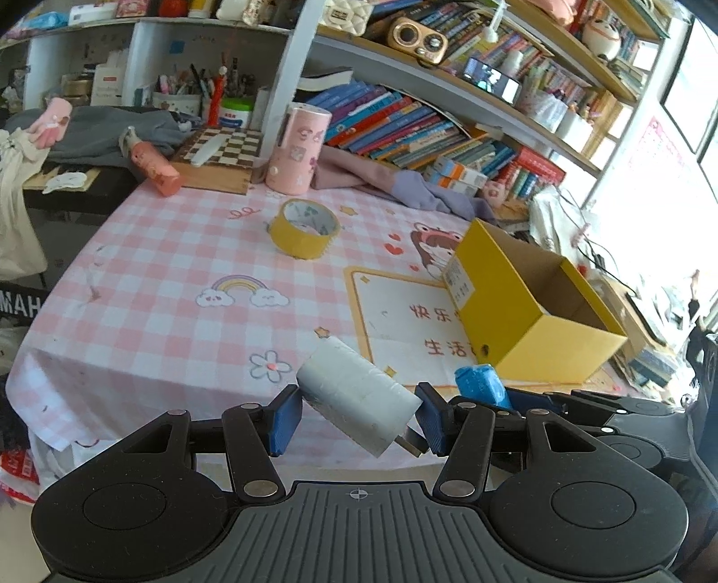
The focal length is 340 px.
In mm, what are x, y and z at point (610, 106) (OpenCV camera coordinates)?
(759, -615, 662)

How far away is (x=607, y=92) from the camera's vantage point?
63.5 centimetres

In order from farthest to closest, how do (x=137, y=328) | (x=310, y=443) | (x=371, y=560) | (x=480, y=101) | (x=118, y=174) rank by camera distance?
(x=480, y=101) > (x=118, y=174) > (x=310, y=443) > (x=137, y=328) > (x=371, y=560)

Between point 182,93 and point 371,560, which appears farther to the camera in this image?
point 182,93

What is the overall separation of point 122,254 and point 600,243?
42.93 inches

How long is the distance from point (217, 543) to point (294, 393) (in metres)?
0.080

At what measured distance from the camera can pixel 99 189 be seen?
1.251ft

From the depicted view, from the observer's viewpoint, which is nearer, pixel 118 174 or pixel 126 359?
pixel 126 359

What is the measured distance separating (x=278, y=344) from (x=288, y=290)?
0.084m

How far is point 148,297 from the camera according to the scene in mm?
298

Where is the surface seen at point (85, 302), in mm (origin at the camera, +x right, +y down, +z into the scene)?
(-283, -7, 259)

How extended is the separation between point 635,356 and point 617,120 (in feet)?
2.510

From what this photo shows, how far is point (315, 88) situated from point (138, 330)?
617mm

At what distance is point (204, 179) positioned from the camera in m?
0.471

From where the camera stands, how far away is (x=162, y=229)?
0.381 m

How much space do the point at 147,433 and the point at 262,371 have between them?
220 millimetres

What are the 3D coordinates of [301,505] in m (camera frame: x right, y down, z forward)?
(-0.011, 0.037, 0.055)

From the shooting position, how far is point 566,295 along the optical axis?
52.3 centimetres

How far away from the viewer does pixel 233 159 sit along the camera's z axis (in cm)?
50.2

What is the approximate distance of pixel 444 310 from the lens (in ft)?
1.534

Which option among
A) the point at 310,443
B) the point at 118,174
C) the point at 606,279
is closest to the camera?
the point at 310,443

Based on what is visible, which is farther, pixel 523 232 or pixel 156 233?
pixel 523 232

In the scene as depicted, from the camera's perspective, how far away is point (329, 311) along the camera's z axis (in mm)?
382
